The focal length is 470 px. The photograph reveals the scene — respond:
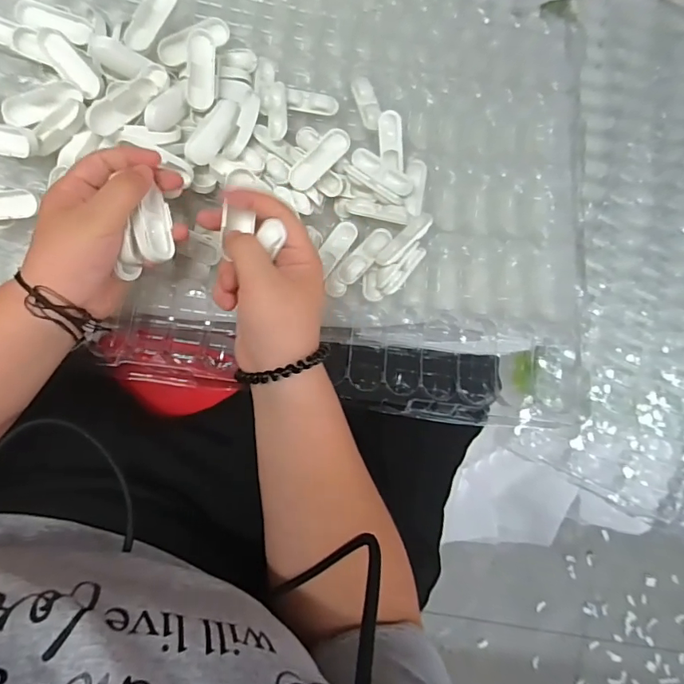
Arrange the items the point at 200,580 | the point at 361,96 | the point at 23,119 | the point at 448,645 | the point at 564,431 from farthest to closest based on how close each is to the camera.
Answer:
1. the point at 448,645
2. the point at 564,431
3. the point at 361,96
4. the point at 23,119
5. the point at 200,580

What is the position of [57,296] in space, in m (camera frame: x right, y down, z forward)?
(-0.185, -0.030, 0.291)

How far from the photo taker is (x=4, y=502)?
30.5 cm

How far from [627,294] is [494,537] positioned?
28.60 inches

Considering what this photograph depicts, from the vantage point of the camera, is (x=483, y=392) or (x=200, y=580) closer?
(x=200, y=580)

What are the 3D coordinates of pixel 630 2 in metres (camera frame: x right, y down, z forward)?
(0.382, -0.456, 0.631)

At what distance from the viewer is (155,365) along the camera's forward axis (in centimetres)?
39.2

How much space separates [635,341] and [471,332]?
1.056 feet

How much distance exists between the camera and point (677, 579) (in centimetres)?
122.4

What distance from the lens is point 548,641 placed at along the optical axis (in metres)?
1.199

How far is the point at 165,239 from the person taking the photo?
32.5 centimetres

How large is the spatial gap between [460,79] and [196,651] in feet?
1.689

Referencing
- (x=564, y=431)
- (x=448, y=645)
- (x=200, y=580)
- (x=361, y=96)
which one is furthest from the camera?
(x=448, y=645)

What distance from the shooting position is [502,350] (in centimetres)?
44.4

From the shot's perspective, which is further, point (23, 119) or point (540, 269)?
point (540, 269)

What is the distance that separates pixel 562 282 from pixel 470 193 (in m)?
0.120

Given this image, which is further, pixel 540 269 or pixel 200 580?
pixel 540 269

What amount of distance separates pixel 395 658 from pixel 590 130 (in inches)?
25.18

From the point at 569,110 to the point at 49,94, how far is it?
48.4 centimetres

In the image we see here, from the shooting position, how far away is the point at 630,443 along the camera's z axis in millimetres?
623

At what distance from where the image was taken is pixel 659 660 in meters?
1.255

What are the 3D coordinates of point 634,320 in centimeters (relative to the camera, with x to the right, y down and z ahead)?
(37.4, -3.2, 64.9)

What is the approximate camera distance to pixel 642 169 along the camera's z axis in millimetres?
632
